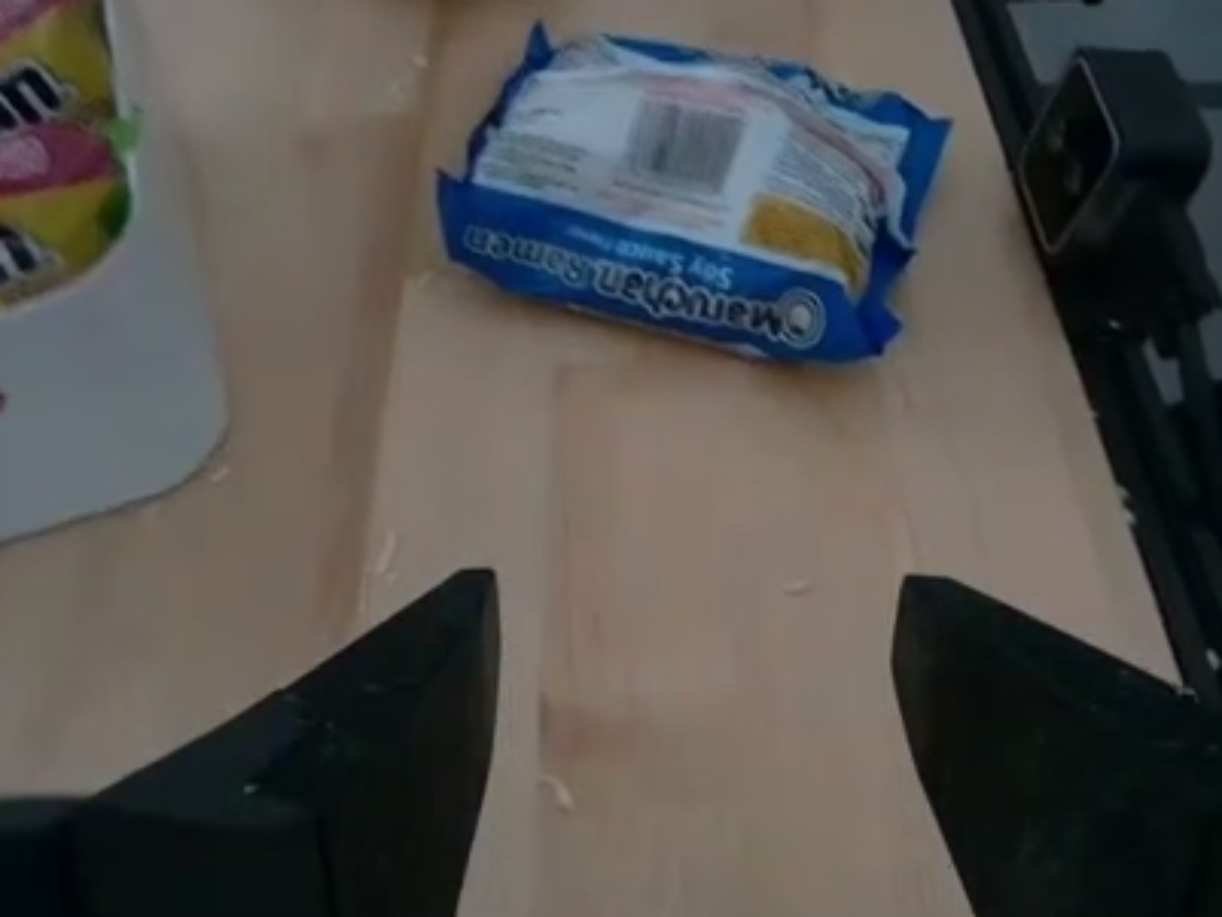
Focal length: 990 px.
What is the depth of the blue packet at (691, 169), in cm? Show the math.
Actual span: about 8.0 cm
Opposite edges: (649, 328), (721, 57)
Apparent span = sqrt((721 - 649)^2 + (328 - 57)^2) = 280 px
Distance from the camera = focal length * actual span / apparent span = 990 * 8.0 / 280 = 28.3 cm
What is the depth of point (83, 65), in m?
0.213
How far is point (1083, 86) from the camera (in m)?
0.274
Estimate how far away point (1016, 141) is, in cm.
33.6
